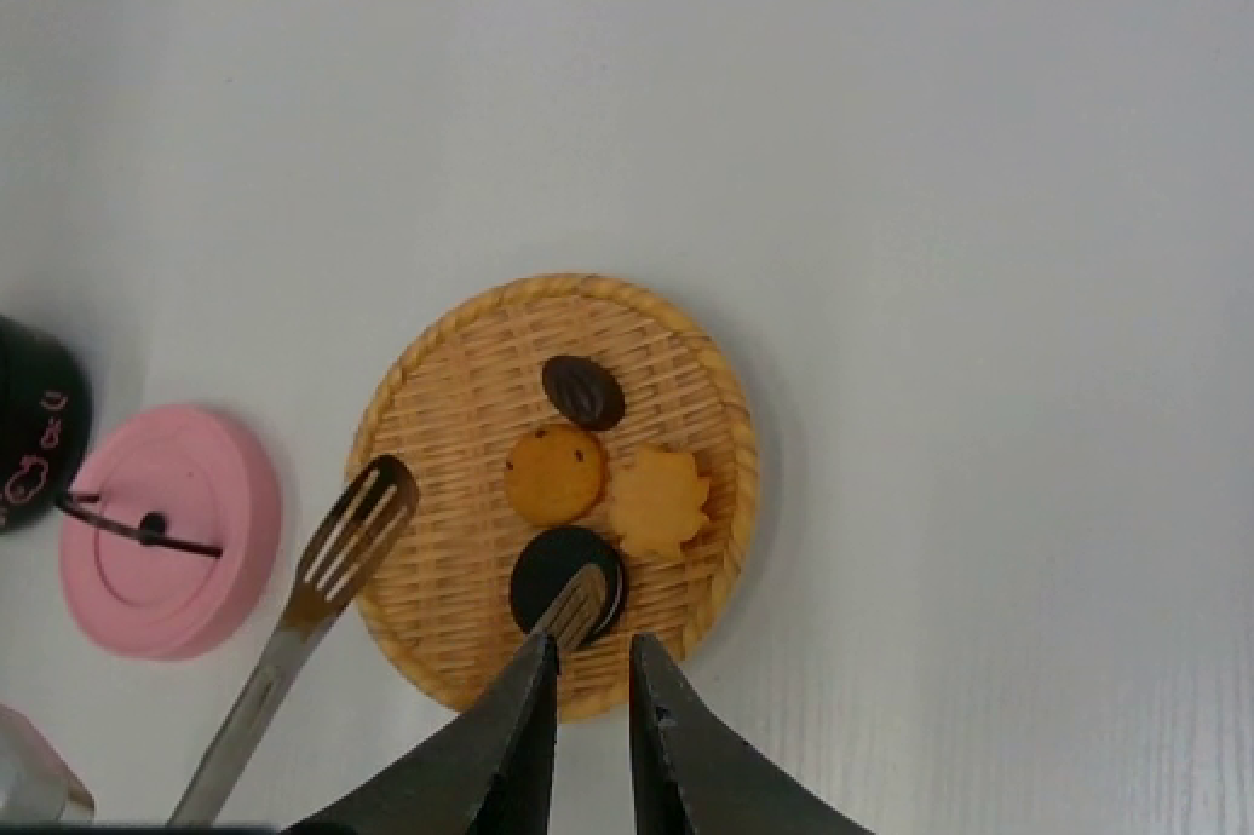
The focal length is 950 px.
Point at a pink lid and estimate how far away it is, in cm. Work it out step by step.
Position in the image: (182, 463)
Edges: (170, 407), (170, 659)
Span in the image = 659 - 407 = 252 px
Physical span ~ 12.0 cm
Depth = focal length * physical span / span in the image = 950 * 12.0 / 252 = 45.2 cm
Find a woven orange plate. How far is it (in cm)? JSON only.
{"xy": [461, 395], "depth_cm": 39.8}
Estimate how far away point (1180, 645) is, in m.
0.29
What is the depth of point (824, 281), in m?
0.36
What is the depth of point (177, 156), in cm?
51.3
